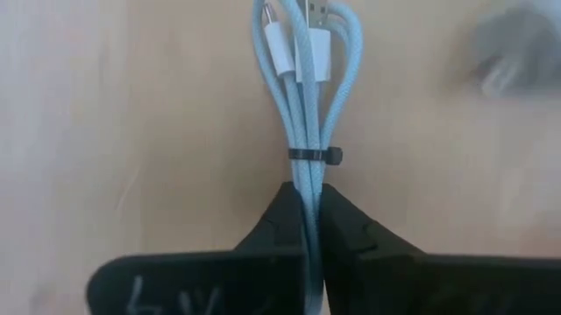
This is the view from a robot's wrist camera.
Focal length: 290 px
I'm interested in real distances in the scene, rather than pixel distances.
dist the spot at 327,98 to the spot at 256,79? Roughly is fine.
27 mm
how far is the spot at 227,144 from the spot at 443,153 in real life
Roughly is fine.
84 mm
Work out how far the spot at 116,202 is from the camera's viewpoint. Roughly is fine.
106 mm
Give me the depth of the spot at 86,107. Roughly is fine.
101 mm
What is the depth value of the spot at 443,153? Roughly is fine.
112 mm
